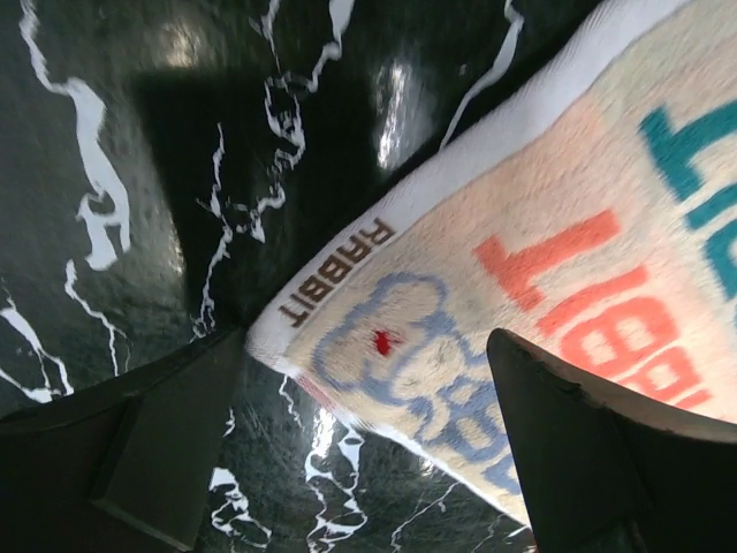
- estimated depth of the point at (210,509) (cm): 20.5
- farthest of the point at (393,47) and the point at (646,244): point at (646,244)
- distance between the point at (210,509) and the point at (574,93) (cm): 21.9
